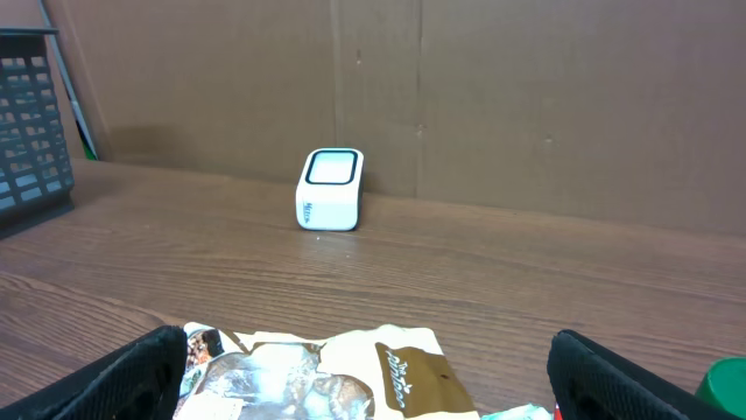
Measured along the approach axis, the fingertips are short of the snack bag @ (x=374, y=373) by 133 mm.
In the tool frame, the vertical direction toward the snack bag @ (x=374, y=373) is down.
